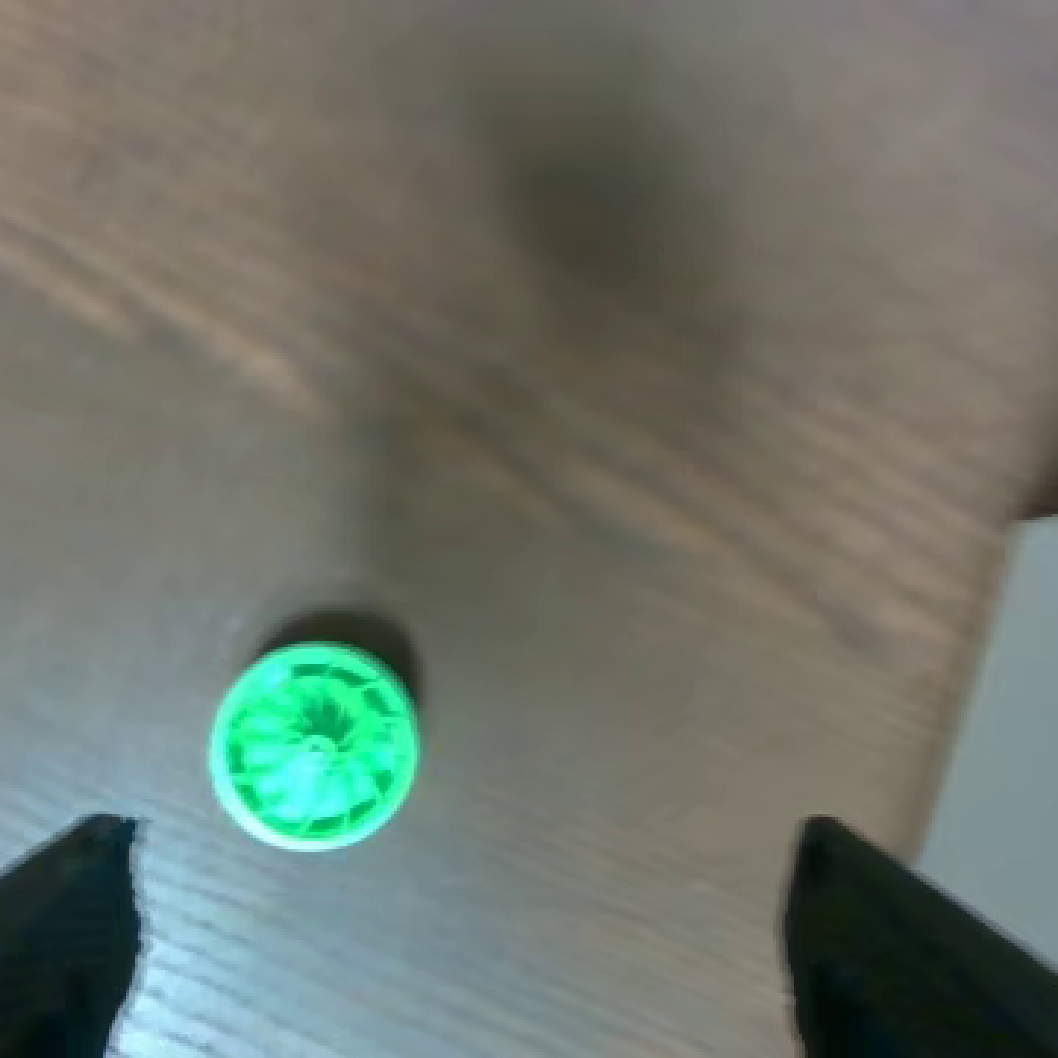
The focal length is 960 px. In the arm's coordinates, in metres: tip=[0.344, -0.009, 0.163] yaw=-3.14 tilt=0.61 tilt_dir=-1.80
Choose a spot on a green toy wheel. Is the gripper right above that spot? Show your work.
Green toy wheel: pixel (312, 750)
Going straight down, the gripper lands at: (349, 741)
Error right in the image ≈ -0.009 m
Error up in the image ≈ -0.003 m
Image right, in the arm's axes = (cos(yaw), sin(yaw)) = (cos(-3.14), sin(-3.14)) = (-1.000, -0.002)
Image up, in the arm's axes = (-sin(yaw), cos(yaw)) = (0.002, -1.000)
Move = error right × image right + error up × image up = -0.009 × (-1.000, -0.002) + (-0.003) × (0.002, -1.000) = (0.009, 0.003) m
Goal = tip + move = (0.344, -0.009) + (0.009, 0.003) = (0.353, -0.006) m
Length of the move = √(0.009² + 0.003²) = 0.009 m
Lined up (within 0.02 m)? 0.009 < 0.02, so yes
